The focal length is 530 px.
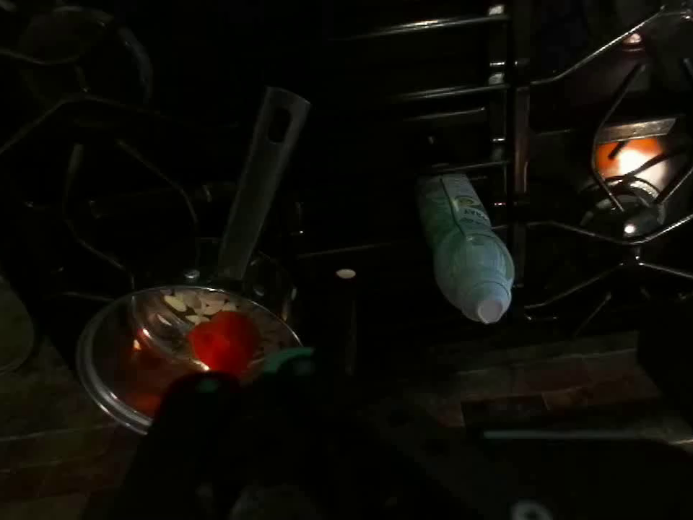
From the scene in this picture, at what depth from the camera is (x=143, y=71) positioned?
0.416m

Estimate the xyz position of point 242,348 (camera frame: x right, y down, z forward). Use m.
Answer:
(-0.096, 0.082, 0.504)

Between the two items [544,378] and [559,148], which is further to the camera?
[544,378]

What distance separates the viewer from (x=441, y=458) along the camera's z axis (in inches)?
3.18

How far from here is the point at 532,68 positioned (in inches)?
16.33

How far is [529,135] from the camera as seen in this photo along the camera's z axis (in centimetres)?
44.2

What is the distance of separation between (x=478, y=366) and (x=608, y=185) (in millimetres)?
246

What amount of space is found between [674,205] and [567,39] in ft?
0.665

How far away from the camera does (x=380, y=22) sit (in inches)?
15.59

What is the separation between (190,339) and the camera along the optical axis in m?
0.511

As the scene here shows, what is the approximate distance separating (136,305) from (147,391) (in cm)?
9.4

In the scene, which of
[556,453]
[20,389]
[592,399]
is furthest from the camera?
[20,389]

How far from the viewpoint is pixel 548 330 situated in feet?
1.832

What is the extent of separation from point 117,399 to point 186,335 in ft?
0.255

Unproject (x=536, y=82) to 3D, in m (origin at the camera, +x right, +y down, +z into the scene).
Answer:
(0.152, -0.142, 0.413)

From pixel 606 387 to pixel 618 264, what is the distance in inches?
5.59

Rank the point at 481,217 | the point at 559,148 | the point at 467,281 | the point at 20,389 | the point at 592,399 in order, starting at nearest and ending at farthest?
the point at 467,281, the point at 481,217, the point at 559,148, the point at 592,399, the point at 20,389

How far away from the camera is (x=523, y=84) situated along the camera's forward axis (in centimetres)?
41.7

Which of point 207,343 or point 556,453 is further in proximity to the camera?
point 207,343

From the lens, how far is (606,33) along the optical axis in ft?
1.309

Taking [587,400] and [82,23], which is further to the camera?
[587,400]

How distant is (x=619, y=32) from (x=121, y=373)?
50.4 cm

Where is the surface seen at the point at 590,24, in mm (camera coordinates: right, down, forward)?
(189, -183, 395)
